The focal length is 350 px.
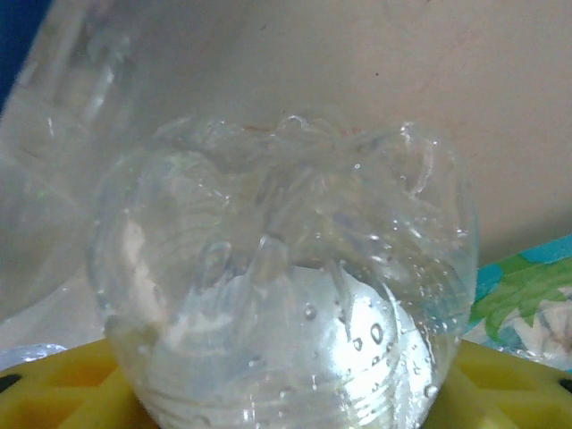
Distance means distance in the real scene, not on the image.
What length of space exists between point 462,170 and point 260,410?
0.241 feet

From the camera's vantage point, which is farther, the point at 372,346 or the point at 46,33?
the point at 46,33

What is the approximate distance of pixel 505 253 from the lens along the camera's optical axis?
9.8 cm

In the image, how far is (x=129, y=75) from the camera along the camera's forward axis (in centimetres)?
8.2

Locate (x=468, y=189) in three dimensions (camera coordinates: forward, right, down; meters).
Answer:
(0.091, 0.048, -0.006)

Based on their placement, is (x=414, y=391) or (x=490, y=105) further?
(x=490, y=105)

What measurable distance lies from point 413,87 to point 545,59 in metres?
0.030

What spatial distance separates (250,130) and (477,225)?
2.57 inches

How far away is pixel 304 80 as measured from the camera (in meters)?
0.082

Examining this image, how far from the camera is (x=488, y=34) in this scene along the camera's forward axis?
0.078 m

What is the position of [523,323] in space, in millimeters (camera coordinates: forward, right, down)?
(97, 67, 30)

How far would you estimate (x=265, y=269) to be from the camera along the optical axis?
0.063m

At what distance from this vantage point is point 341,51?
0.080 m

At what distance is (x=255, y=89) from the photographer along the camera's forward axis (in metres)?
0.083

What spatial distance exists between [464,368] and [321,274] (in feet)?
0.121

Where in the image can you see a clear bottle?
[286,286]

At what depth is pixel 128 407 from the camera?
62mm

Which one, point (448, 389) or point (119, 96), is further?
point (119, 96)
